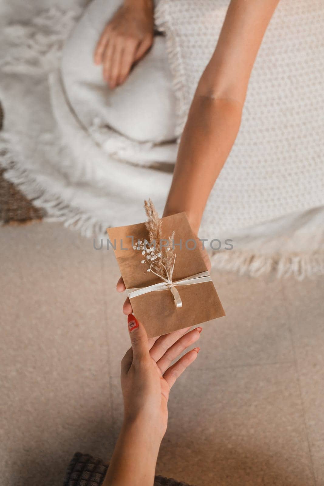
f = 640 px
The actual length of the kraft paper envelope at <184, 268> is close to 17.1 centimetres.
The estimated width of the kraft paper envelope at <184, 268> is 12.0 centimetres.
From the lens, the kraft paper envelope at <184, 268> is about 94.8 centimetres away.
